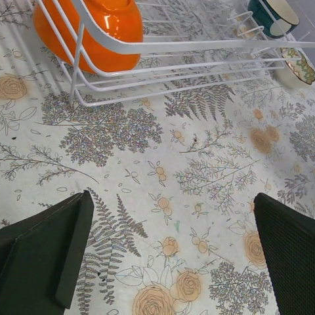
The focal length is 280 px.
How far into the scene is the surface at (105, 40), counting from the camera?
Options: 20.3 centimeters | 38.5 centimeters | 73.1 centimeters
Answer: 20.3 centimeters
Could you estimate how far the surface at (314, 163) is from the camera?
Options: 21.5 centimeters | 46.8 centimeters | 222.3 centimeters | 102.1 centimeters
Answer: 46.8 centimeters
Estimate the distance between the camera and the surface at (0, 164).
Options: 5.2 centimeters | 23.6 centimeters | 50.6 centimeters | 11.0 centimeters
Answer: 23.6 centimeters
At what distance from the camera does the surface at (305, 301) appear?
Options: 2.0 centimeters | 8.7 centimeters | 1.0 centimeters | 4.2 centimeters
Answer: 8.7 centimeters
